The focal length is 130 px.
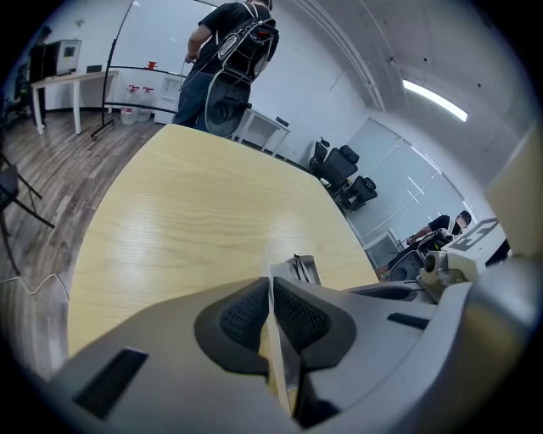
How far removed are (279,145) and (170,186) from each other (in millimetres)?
2660

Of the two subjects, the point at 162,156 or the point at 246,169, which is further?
the point at 246,169

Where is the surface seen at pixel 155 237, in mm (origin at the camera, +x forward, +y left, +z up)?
(116, 130, -27)

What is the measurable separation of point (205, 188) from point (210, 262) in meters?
0.123

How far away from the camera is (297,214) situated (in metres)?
0.294

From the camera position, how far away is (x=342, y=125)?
285.4 cm

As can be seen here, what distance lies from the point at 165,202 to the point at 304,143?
3.670 metres

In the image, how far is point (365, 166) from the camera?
2.826 metres

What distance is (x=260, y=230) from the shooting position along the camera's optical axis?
0.203 m

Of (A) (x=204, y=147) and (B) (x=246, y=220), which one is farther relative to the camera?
(A) (x=204, y=147)

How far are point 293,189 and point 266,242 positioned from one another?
0.216m

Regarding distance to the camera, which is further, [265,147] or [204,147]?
[265,147]

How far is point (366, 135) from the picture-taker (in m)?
2.759

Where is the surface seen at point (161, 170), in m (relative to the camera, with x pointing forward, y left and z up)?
(0.170, 0.181, 0.072)

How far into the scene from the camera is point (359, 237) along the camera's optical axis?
9.243 ft

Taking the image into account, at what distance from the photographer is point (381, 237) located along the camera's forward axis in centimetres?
172.7

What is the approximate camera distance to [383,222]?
2.423 metres
